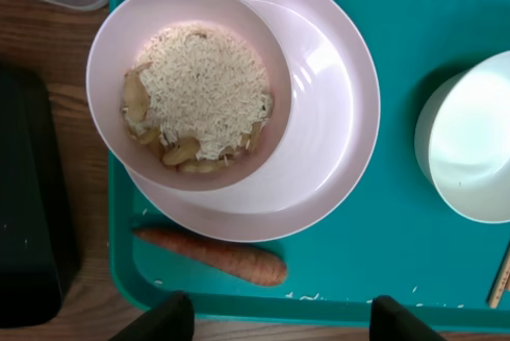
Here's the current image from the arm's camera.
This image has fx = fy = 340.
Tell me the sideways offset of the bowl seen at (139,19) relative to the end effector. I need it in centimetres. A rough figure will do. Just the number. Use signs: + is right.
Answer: -9
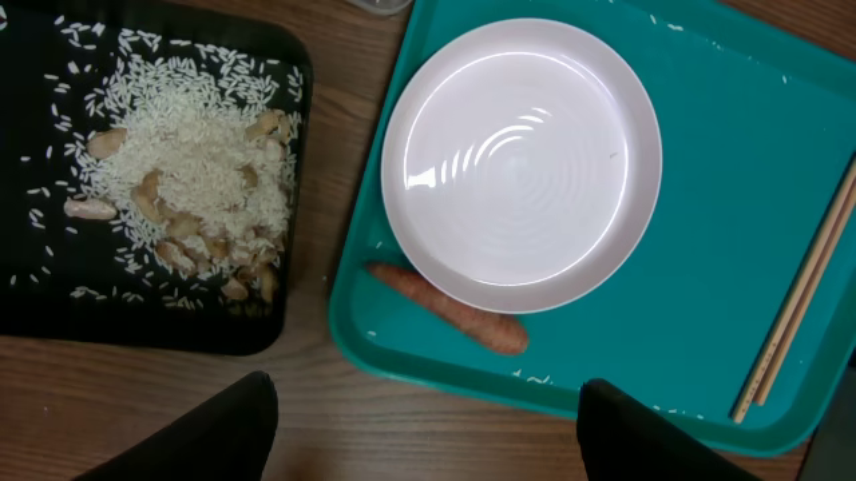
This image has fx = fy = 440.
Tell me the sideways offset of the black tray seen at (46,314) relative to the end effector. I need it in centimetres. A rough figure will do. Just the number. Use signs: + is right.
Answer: -24
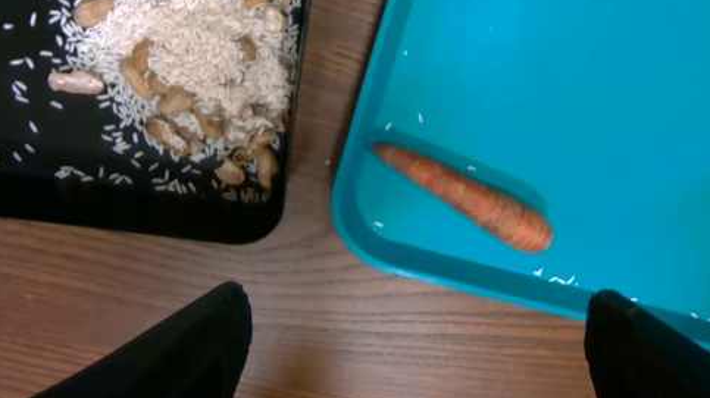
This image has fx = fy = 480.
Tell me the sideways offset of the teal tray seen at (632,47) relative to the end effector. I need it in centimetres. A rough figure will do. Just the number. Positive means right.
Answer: 13
